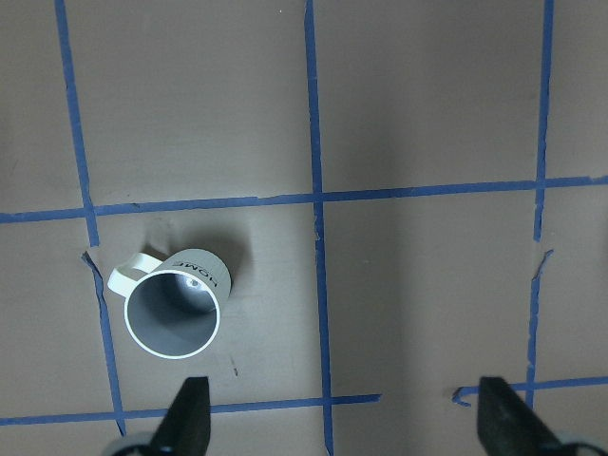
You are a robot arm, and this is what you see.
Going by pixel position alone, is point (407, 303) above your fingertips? Yes
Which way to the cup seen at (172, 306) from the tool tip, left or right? Left
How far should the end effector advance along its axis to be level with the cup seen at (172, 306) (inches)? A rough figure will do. 12 inches
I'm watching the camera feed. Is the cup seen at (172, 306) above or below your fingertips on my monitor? Above
